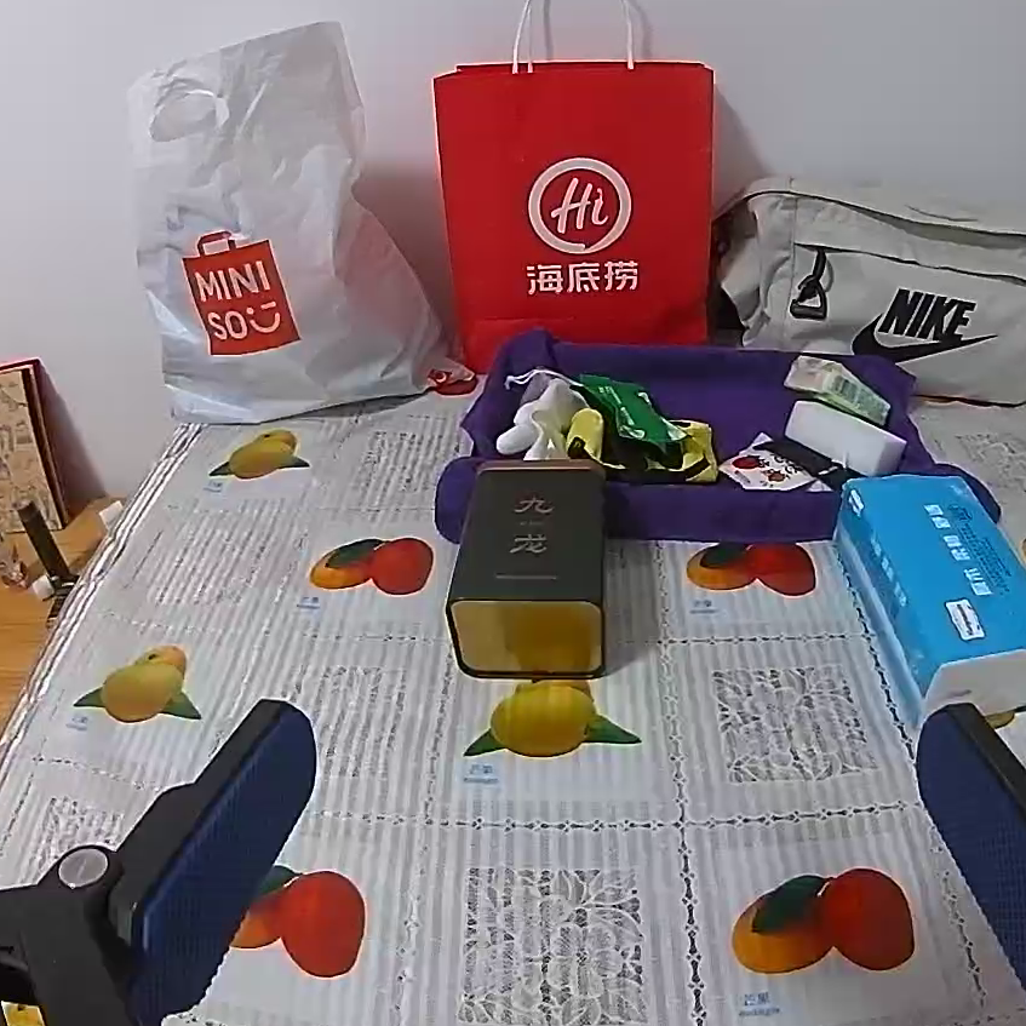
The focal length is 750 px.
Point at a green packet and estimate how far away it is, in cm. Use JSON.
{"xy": [625, 403], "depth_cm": 55.7}
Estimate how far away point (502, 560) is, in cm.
38.4
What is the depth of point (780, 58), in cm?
62.8
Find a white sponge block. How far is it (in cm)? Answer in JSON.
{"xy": [841, 436], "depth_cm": 53.0}
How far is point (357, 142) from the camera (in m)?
0.504
